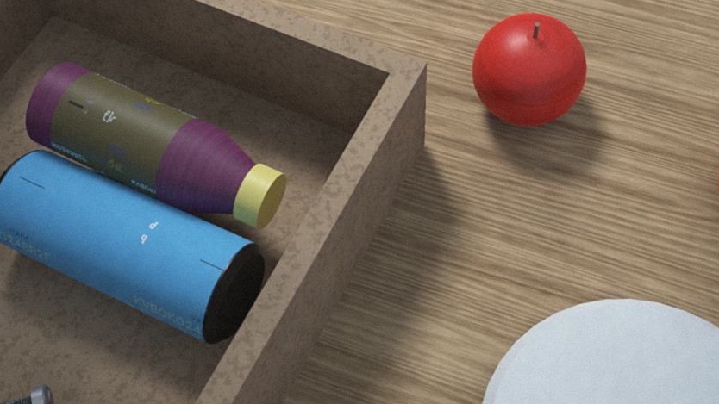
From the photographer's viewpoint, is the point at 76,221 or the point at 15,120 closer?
the point at 76,221

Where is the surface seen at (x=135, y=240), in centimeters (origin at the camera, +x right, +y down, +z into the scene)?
(-10.5, 1.8, 44.0)

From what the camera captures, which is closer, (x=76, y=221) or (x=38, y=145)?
(x=76, y=221)

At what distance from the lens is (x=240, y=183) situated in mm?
449

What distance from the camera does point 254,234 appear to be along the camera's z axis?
19.62 inches

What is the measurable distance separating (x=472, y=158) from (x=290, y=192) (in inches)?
4.03

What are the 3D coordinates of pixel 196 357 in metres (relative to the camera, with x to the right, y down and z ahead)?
(-0.081, 0.078, 0.467)

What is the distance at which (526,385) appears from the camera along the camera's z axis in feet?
1.43

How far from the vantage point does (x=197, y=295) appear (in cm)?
43.0

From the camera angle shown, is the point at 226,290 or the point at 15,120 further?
the point at 15,120

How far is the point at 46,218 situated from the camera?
0.45 metres

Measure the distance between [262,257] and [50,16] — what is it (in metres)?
0.23

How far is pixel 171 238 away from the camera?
440 millimetres

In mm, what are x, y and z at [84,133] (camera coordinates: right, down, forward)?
(-134, -34, 457)

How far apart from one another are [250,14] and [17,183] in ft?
0.47

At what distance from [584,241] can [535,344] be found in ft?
0.24

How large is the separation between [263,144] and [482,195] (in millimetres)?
126

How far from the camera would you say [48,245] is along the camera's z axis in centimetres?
45.3

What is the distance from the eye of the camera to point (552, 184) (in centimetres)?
50.8

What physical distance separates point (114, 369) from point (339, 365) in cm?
11.2

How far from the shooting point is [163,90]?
0.55m
